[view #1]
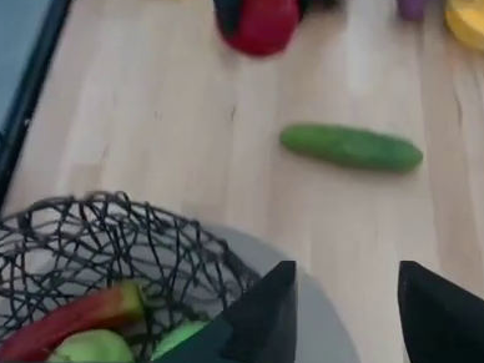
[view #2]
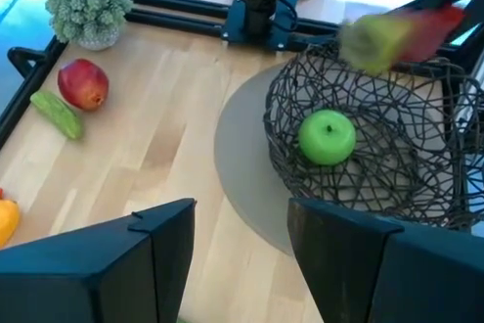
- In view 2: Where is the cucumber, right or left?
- Left
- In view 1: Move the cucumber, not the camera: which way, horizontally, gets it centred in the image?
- Left
